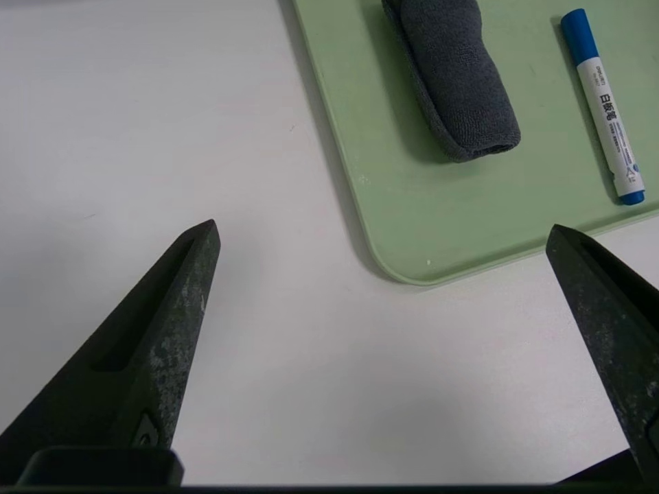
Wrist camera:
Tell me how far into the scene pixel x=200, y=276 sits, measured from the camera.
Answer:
about 11.2 cm
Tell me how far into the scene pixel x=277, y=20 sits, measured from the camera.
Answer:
about 28.7 cm
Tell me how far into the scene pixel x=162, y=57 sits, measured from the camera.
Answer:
about 27.0 cm
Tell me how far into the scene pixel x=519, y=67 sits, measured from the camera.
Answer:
about 30.9 cm
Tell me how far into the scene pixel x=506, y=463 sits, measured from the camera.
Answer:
about 26.4 cm
